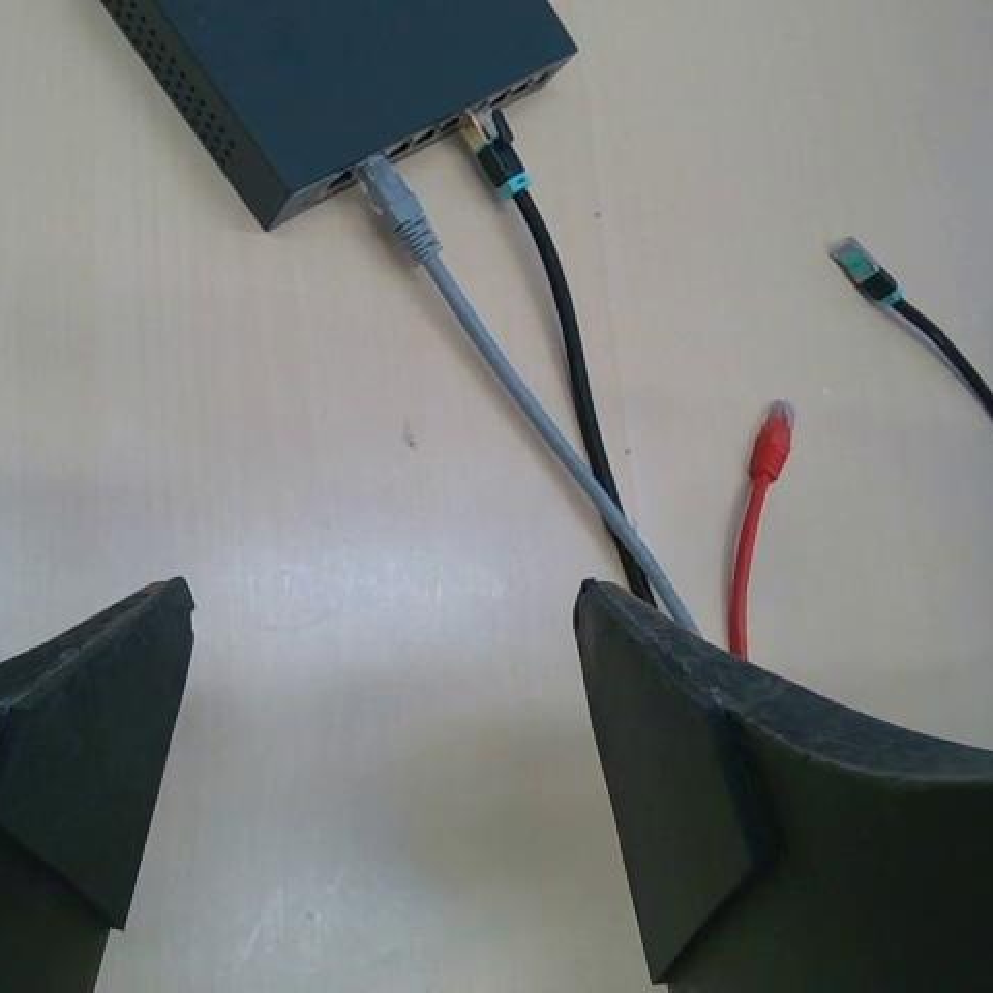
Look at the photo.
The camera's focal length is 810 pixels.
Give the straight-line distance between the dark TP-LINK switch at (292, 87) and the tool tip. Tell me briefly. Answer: The gap is 18.3 centimetres.
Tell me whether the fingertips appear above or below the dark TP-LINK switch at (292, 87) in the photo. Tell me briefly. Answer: The fingertips appear below the dark TP-LINK switch at (292, 87) in the photo.
